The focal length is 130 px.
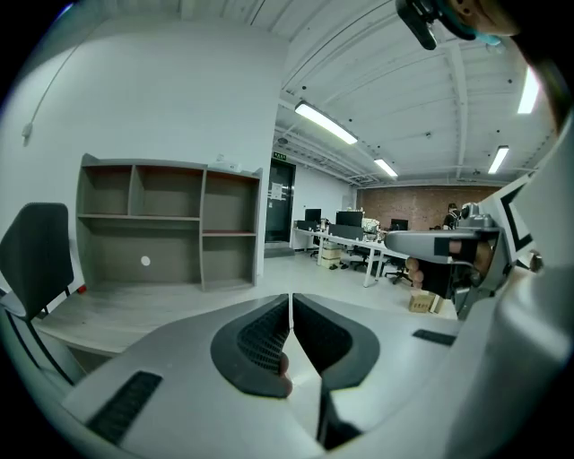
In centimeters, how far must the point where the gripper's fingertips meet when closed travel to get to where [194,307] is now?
54.3

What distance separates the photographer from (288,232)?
13.169 feet

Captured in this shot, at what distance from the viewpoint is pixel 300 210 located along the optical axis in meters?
4.056

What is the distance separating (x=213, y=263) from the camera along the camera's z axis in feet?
2.125

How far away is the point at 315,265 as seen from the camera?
10.017 ft

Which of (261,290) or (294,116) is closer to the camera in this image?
(261,290)

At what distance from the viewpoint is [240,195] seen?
27.18 inches

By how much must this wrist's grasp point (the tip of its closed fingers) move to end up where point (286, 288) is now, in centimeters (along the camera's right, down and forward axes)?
(-3.5, 87.8, 186.9)

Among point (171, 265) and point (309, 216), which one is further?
point (309, 216)

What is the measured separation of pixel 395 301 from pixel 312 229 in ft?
7.487

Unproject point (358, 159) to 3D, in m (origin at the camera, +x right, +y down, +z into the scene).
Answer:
(1.892, -1.865, 3.200)

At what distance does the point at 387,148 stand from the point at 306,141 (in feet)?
6.257

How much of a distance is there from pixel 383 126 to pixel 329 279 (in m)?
2.999

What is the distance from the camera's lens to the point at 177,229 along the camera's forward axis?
545mm

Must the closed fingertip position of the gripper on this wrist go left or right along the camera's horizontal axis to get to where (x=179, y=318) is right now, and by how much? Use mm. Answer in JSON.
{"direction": "left", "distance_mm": 382}

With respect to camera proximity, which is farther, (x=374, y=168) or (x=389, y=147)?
(x=374, y=168)

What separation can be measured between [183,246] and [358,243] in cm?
238.7

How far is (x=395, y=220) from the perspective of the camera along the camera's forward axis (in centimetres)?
364.1

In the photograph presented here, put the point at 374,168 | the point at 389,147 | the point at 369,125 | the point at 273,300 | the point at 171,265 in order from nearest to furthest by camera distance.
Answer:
the point at 273,300
the point at 171,265
the point at 369,125
the point at 389,147
the point at 374,168

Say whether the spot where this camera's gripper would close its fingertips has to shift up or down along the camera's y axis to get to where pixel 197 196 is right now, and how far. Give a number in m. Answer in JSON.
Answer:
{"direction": "up", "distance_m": 0.206}

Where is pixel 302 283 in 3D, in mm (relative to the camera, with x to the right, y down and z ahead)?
(241, 943, 2172)

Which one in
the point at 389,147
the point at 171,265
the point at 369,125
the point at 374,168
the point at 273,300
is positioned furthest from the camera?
the point at 374,168

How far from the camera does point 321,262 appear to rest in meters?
3.066

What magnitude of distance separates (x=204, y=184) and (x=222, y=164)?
0.414 ft

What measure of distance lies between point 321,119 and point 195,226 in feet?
6.292

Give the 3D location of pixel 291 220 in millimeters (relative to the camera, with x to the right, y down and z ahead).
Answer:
(106, -202, 3955)

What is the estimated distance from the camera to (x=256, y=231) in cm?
64.4
